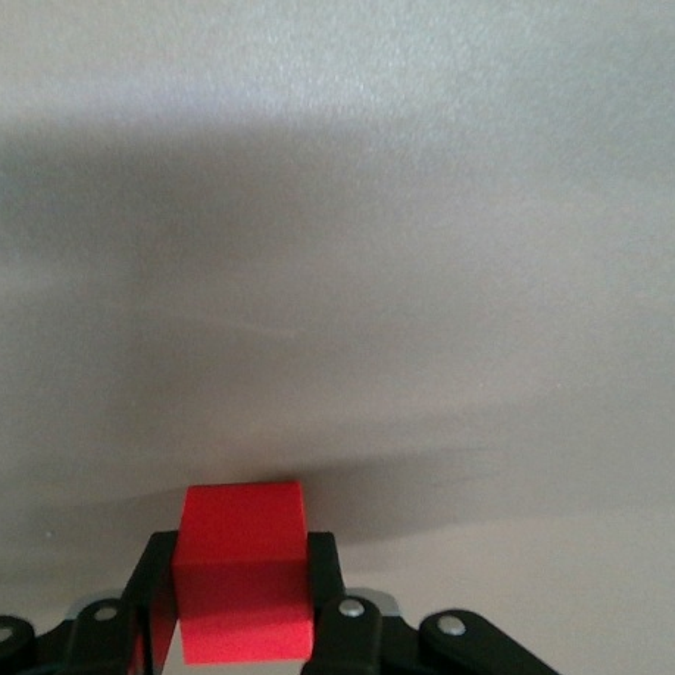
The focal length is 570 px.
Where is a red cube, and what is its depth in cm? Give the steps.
Location: (241, 558)
Endpoints: (237, 484), (245, 660)
Apparent size = sqrt((245 - 237)^2 + (660 - 484)^2) = 176 px
Actual size ≈ 4.7 cm
Distance from the camera = focal length * actual size / apparent size = 570 * 4.7 / 176 = 15.2 cm
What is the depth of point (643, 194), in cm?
14.7
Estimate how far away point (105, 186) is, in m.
0.142
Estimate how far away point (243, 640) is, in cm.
14.9
